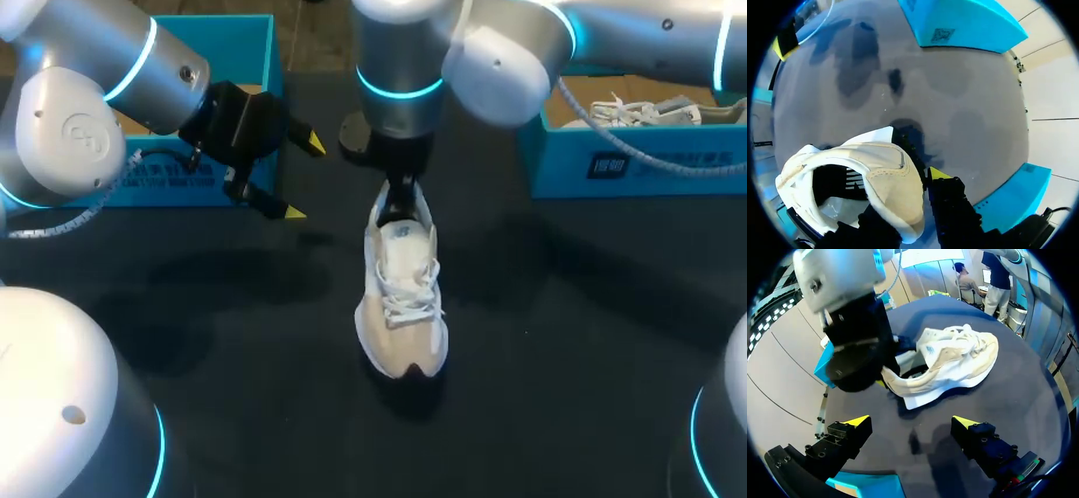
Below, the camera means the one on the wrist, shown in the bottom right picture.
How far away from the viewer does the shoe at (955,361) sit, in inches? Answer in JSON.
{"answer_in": 7.5}

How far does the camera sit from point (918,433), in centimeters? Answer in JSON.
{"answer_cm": 24.5}

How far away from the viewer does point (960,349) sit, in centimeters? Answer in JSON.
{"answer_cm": 18.6}

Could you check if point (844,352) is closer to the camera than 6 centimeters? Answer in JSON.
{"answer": false}

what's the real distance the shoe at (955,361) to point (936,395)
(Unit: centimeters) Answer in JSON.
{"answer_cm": 8.4}

